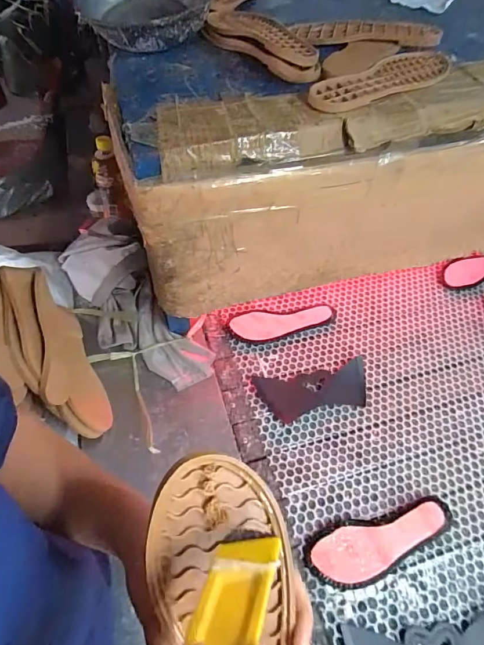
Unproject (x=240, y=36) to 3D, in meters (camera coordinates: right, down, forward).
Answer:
(-0.002, -0.439, 0.555)

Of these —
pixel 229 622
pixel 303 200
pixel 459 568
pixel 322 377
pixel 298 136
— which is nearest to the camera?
pixel 229 622

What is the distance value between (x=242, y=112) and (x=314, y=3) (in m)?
0.559

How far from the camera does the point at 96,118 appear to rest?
3.922 ft

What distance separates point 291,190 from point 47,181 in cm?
96.9

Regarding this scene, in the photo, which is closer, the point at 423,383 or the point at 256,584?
the point at 256,584

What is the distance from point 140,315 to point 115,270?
0.123m

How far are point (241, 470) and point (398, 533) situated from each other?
0.464 metres

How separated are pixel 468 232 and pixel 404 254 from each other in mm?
118

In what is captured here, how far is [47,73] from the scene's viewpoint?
3.314 feet

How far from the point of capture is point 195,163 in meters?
0.445

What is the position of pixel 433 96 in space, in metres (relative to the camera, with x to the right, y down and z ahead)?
(0.259, -0.306, 0.502)

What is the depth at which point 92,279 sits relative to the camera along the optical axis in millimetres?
794

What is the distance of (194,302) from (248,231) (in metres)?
0.156

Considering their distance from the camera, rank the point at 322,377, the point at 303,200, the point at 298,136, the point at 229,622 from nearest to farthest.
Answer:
the point at 229,622 < the point at 298,136 < the point at 303,200 < the point at 322,377

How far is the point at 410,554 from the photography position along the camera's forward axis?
590 millimetres

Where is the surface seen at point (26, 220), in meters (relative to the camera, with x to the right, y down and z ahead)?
(-0.641, -0.307, 1.108)

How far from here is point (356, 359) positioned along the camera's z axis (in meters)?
0.770

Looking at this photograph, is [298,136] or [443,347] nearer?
[298,136]

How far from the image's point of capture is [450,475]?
65.9 centimetres

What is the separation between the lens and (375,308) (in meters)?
0.836

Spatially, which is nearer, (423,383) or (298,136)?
(298,136)

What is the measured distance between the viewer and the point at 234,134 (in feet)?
1.435
